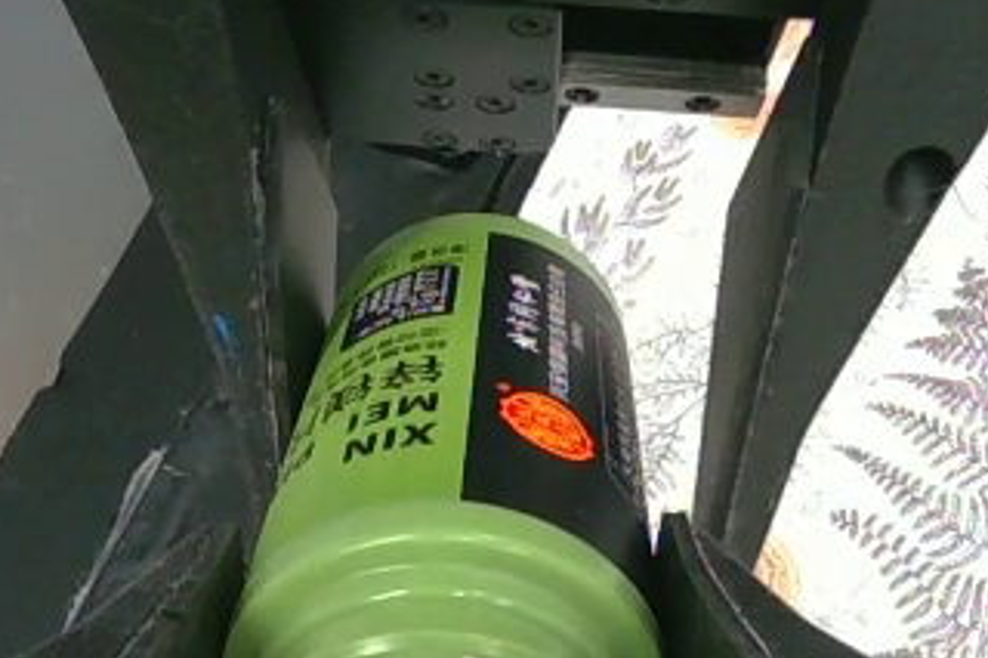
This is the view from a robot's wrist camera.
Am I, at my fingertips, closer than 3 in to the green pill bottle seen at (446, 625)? Yes.
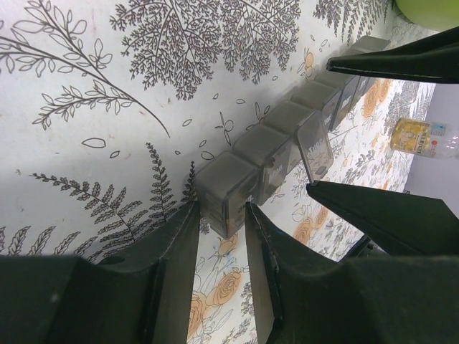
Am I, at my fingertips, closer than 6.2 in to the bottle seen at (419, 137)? No.
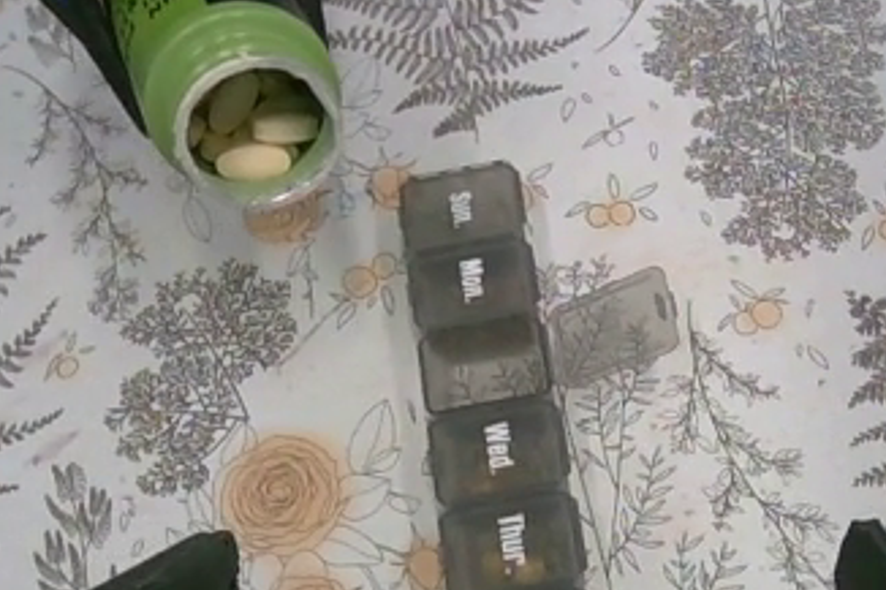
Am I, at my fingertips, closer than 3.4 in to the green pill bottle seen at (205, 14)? No.
